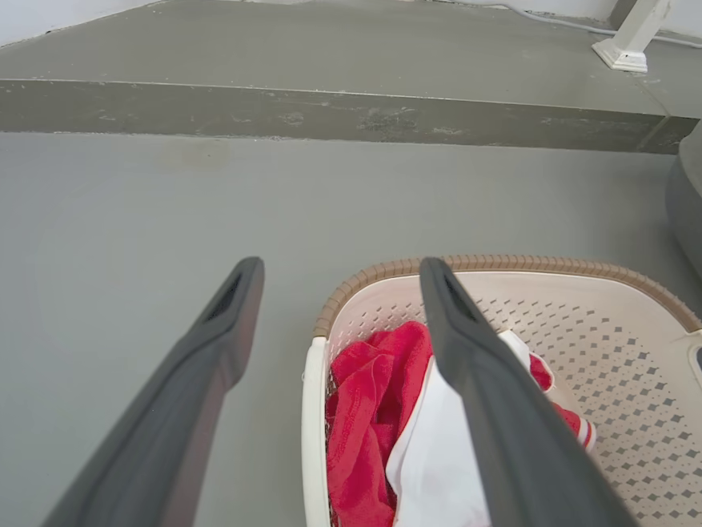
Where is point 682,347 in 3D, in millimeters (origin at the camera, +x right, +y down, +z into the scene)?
(241, 62, 291)

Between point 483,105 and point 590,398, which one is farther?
point 483,105

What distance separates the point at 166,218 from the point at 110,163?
0.395ft

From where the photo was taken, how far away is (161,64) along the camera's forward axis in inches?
18.59

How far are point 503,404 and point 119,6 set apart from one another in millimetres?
715

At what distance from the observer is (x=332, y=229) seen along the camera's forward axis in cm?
45.9

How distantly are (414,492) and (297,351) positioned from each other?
0.161 meters

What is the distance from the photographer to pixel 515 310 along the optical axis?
343 mm

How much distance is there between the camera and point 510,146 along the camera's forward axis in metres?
0.593

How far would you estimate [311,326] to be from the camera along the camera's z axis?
15.35 inches

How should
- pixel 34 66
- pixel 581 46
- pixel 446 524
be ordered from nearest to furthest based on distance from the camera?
1. pixel 446 524
2. pixel 34 66
3. pixel 581 46

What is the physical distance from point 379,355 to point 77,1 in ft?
1.997

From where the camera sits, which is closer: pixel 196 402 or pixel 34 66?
pixel 196 402

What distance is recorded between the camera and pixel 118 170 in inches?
18.07

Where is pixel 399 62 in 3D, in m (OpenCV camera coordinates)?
(0.070, -0.292, 0.556)

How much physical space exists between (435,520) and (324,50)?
0.560 meters

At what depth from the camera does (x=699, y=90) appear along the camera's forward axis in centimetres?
65.5

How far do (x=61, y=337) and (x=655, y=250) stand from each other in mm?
689

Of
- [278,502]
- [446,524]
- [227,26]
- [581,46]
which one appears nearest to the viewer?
[446,524]

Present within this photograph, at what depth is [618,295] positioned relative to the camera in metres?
0.315

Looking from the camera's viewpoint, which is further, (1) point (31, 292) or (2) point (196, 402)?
(1) point (31, 292)

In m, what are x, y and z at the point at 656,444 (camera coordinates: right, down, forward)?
(0.232, 0.138, 0.304)

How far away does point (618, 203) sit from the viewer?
55.7cm
